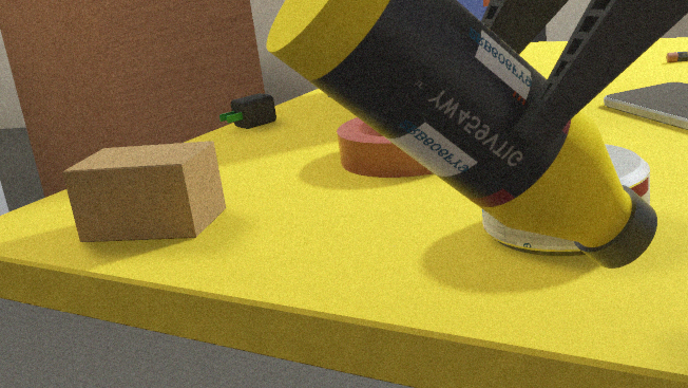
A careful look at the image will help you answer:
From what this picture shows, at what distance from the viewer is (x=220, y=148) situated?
2.242 feet

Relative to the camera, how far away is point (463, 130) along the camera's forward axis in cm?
25.6

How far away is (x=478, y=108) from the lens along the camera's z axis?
253mm

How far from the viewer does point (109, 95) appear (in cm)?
283.7

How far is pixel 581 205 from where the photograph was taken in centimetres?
27.8

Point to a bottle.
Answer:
[453,98]

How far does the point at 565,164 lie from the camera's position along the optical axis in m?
0.27

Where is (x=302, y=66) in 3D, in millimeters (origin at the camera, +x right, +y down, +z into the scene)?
(-13, -39, 249)

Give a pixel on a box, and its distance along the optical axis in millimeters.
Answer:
(146, 191), 478 millimeters

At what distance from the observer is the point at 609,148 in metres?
0.43

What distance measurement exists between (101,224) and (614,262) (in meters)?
0.31

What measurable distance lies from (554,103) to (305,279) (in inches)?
7.41

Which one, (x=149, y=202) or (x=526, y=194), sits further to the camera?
(x=149, y=202)

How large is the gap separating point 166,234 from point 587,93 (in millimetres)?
300

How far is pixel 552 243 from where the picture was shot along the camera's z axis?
0.38m

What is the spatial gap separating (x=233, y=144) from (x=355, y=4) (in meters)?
0.47

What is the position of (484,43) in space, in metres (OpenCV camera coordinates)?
(0.044, -0.047, 0.255)
